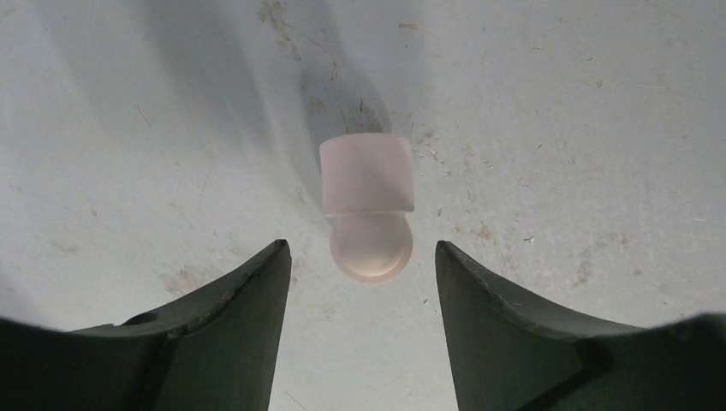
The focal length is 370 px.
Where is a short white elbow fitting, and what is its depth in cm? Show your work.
Location: (366, 166)
Opposite edges: (365, 133), (372, 283)
Apparent size = √((372 - 365)² + (283 - 133)²) = 150 px
Real size ≈ 5.8 cm
Depth = focal length × real size / apparent size = 370 × 5.8 / 150 = 14.3 cm
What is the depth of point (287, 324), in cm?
21.1
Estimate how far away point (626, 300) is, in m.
0.192
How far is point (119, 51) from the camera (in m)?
0.161
